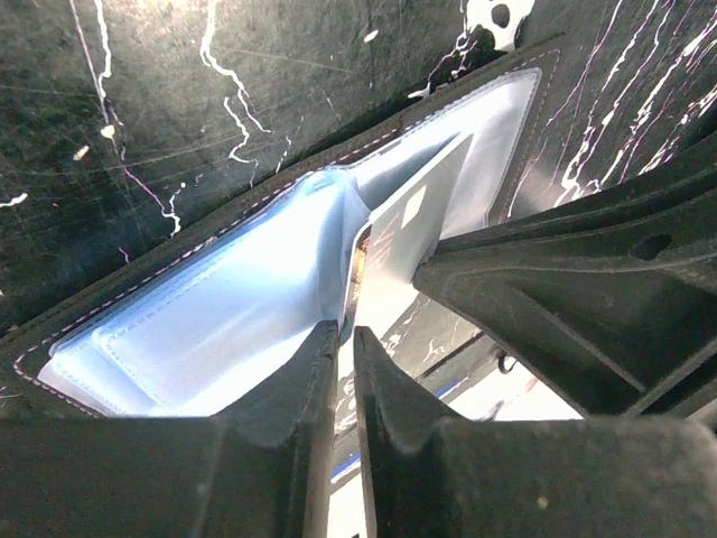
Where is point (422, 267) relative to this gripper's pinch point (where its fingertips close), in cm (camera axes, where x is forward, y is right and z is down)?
(2.3, 2.7, -2.0)

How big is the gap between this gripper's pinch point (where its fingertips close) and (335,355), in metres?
0.017

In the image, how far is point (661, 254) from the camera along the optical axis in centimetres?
11.3

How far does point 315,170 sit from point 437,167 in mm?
39

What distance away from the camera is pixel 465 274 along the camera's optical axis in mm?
160

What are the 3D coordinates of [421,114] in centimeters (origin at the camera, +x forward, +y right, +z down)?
(12.1, 1.6, -3.8)

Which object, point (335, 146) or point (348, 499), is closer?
point (335, 146)

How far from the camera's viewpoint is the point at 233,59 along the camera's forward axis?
0.272ft

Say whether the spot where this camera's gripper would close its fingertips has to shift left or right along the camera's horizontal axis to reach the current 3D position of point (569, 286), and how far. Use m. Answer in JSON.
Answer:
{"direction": "right", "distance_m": 0.066}

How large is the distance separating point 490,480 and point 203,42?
7.6cm

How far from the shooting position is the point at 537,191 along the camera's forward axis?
0.742ft

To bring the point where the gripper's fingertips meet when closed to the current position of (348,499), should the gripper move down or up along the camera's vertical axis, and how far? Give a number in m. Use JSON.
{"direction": "down", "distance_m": 0.205}

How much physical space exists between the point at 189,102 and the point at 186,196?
2.0 centimetres

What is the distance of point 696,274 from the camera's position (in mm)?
115

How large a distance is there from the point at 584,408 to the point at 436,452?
13.5cm

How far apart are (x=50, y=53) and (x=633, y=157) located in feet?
1.034

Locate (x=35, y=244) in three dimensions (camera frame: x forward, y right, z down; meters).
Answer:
(0.082, -0.056, -0.004)

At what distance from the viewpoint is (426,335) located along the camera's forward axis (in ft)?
0.892

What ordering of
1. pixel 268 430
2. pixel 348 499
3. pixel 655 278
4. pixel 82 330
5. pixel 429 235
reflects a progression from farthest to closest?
pixel 348 499 → pixel 429 235 → pixel 655 278 → pixel 82 330 → pixel 268 430

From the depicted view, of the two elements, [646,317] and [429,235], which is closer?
[646,317]

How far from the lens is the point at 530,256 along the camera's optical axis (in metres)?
0.141

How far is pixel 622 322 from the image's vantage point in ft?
0.446

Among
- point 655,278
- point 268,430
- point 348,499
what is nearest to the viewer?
point 268,430

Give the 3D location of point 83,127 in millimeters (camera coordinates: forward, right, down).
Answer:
(74, -43, -22)

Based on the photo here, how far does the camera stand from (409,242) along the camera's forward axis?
156mm
